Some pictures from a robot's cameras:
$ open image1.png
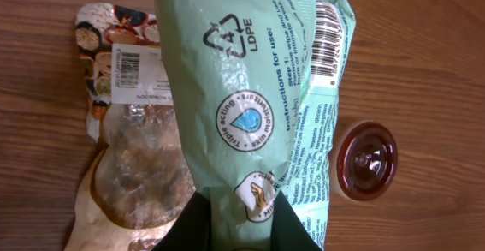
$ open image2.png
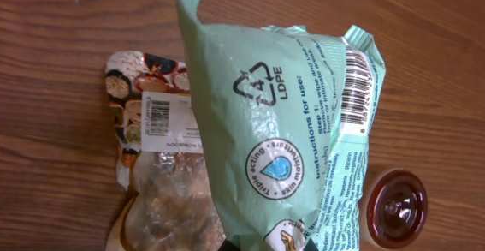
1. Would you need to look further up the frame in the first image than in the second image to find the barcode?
Yes.
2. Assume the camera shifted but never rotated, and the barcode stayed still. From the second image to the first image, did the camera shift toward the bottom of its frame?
Yes.
